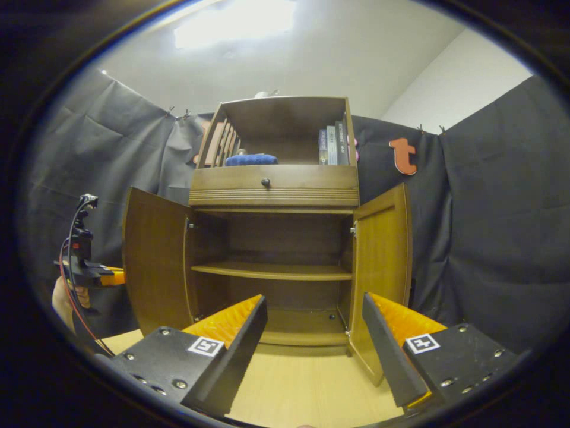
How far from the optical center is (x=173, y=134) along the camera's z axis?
2.255ft

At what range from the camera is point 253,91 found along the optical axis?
1366 millimetres

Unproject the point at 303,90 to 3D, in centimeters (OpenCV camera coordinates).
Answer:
(11.8, -131.0, 140.6)

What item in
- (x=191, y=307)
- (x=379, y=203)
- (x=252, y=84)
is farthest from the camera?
(x=252, y=84)

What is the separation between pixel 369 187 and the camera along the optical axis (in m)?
0.71

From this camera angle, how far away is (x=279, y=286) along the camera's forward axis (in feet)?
2.15

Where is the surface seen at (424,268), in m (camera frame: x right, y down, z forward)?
(0.577, 0.261, 0.598)

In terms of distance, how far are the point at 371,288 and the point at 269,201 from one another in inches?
11.58

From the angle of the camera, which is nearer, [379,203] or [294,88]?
[379,203]

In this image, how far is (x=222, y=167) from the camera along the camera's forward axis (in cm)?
44.4

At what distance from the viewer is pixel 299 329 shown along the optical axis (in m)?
0.49

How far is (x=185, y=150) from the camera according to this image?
2.295ft

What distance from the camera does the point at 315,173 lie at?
42.7 centimetres

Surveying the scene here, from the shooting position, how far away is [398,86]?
1152 millimetres

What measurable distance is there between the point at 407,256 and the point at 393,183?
24.66 inches

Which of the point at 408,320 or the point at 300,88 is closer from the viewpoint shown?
the point at 408,320

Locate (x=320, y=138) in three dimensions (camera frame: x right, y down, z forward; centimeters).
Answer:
(10.9, -27.9, 56.2)

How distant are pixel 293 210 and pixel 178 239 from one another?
0.917 feet

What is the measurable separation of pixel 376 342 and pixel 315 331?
1.627ft

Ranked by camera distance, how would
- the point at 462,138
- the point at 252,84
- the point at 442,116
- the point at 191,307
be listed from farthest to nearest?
the point at 252,84 > the point at 442,116 > the point at 462,138 > the point at 191,307

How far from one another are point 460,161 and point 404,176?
33.0 cm

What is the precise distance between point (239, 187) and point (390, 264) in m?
0.36

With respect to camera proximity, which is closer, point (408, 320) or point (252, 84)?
point (408, 320)
